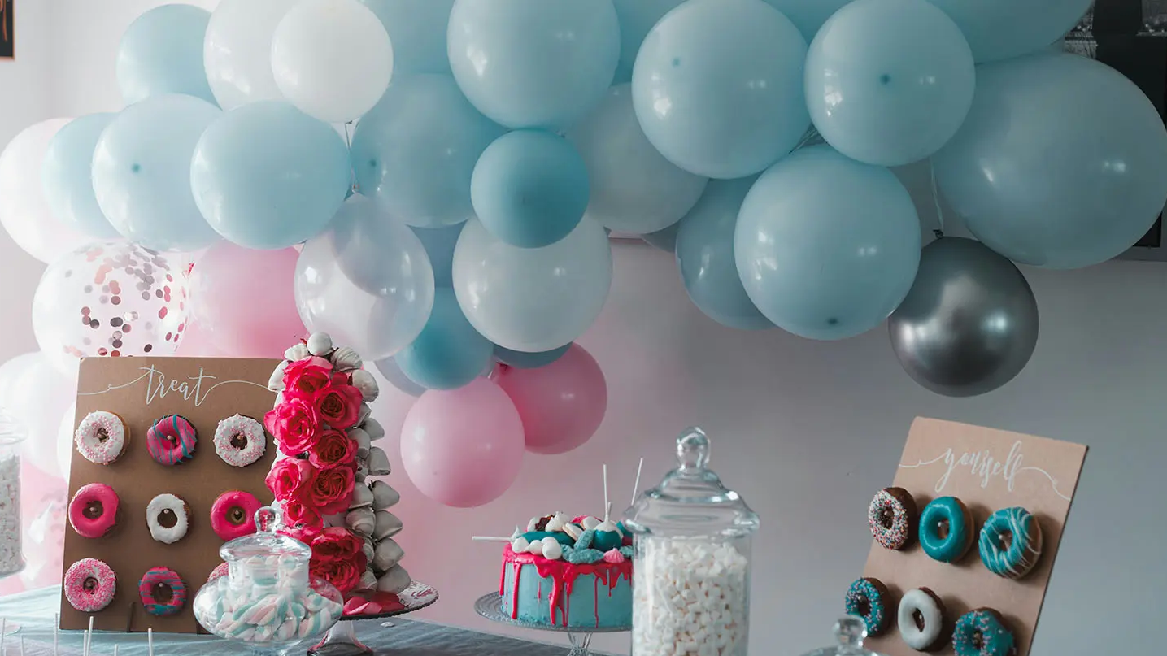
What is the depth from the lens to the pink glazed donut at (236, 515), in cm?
214.3
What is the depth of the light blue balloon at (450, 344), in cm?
220.1
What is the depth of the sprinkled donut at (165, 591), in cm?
217.8
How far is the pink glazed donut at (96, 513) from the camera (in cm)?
218.2
